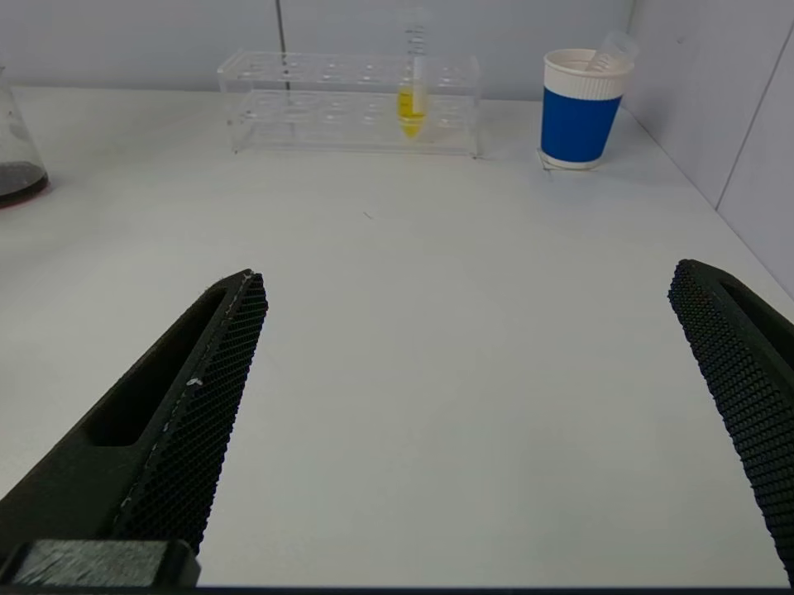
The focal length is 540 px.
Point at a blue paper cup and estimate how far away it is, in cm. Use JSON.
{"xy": [582, 92], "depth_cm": 45.3}
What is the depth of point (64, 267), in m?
0.36
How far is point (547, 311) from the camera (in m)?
0.34
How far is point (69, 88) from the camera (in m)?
0.66
